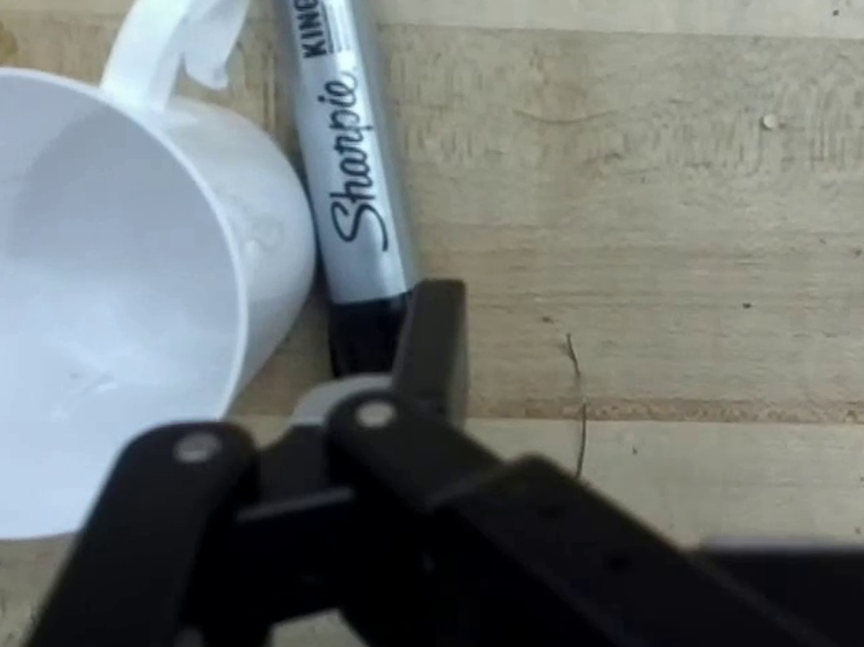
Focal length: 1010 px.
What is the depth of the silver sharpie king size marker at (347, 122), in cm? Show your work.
True size ≈ 2.0 cm
Opposite edges: (295, 132), (390, 115)
Size in the image = √((390 − 295)² + (132 − 115)²) = 97 px
Distance from the camera = focal length × true size / size in the image = 1010 × 2.0 / 97 = 20.8 cm
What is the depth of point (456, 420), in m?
0.132
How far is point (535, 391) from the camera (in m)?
0.242
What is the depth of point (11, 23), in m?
0.228
